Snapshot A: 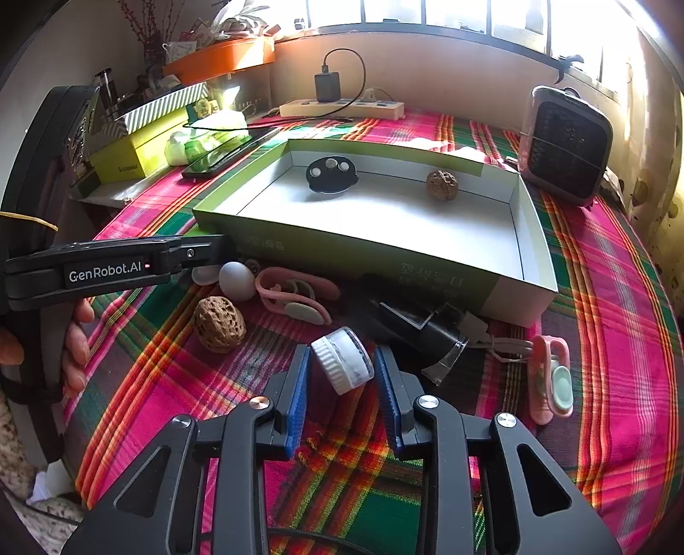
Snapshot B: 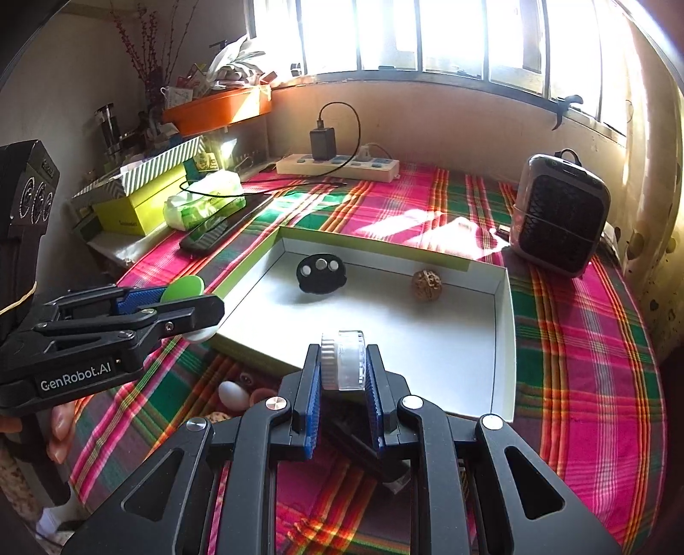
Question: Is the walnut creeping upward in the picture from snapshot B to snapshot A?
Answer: yes

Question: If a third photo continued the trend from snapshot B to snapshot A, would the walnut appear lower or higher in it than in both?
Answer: higher

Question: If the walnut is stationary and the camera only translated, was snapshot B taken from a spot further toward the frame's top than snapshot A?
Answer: yes

